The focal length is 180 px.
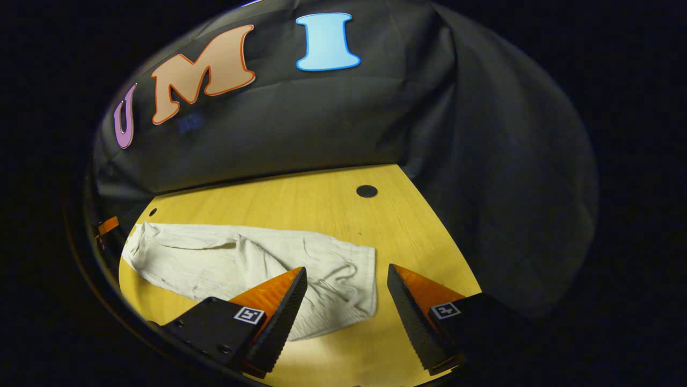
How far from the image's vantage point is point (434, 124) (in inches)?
17.32

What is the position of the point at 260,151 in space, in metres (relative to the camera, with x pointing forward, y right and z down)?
(0.416, -0.229, -0.143)

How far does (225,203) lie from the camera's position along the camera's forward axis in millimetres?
401

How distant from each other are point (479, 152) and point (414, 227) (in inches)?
14.76

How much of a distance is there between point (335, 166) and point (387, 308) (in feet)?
1.425

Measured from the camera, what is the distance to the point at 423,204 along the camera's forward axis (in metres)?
0.386

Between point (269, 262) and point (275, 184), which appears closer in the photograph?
point (269, 262)

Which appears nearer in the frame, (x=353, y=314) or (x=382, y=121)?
(x=353, y=314)

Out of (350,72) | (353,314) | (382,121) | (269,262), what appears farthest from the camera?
(382,121)

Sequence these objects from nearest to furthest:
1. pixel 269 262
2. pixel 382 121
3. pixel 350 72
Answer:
1. pixel 269 262
2. pixel 350 72
3. pixel 382 121

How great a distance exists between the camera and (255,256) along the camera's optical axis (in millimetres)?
257

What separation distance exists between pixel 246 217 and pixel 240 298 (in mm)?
325

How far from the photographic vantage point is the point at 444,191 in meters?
0.595

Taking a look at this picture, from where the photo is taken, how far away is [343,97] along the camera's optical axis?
362mm

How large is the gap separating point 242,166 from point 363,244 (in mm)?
411

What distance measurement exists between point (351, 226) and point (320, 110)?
321mm

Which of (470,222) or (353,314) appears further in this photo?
(470,222)

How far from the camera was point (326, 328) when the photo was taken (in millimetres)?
161

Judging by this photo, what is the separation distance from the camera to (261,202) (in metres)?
0.404

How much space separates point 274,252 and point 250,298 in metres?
0.202

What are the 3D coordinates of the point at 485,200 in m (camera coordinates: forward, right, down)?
(0.436, 0.479, 0.009)

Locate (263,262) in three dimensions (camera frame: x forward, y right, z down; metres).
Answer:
(0.248, -0.135, 0.123)

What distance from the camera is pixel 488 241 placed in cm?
44.6
